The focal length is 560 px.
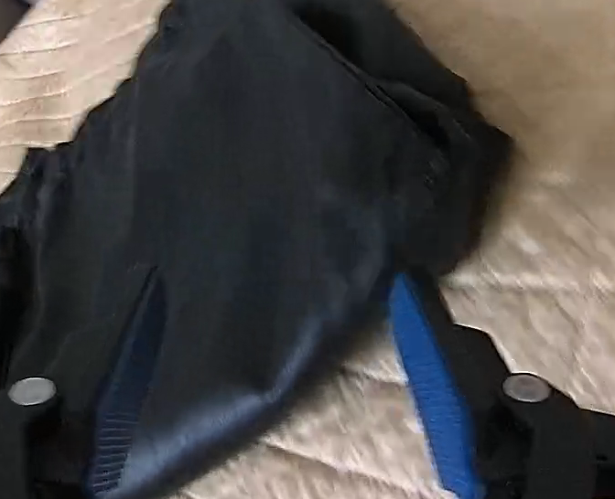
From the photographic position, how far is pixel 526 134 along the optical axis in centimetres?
16.0

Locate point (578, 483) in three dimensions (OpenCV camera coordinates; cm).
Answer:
(3.5, 3.2, 6.4)

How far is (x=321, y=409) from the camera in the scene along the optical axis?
0.176 metres

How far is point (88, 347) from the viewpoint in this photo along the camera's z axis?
9.1 centimetres

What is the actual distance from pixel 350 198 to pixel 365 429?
0.071 metres

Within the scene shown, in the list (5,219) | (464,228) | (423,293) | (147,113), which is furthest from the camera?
(5,219)

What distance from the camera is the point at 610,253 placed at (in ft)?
0.443

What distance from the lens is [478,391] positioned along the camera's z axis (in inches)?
3.31

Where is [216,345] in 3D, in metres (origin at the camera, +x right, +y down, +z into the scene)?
(-0.028, 0.031, 0.176)

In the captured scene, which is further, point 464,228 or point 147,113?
point 147,113

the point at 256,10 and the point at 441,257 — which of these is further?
the point at 256,10

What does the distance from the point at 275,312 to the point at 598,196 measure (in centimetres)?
9.7

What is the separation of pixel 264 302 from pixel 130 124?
6.08 inches

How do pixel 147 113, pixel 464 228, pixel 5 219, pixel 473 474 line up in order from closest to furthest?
1. pixel 473 474
2. pixel 464 228
3. pixel 147 113
4. pixel 5 219

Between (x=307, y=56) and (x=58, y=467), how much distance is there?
145mm

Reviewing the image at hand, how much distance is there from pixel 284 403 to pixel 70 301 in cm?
15.9

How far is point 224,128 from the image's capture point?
213mm

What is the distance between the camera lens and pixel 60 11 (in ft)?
1.624

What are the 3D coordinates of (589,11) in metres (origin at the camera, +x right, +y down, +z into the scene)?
(0.093, -0.072, 0.154)

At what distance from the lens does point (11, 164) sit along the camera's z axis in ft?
1.537

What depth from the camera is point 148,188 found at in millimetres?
241

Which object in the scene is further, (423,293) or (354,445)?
(354,445)

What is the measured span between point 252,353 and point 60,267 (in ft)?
0.563
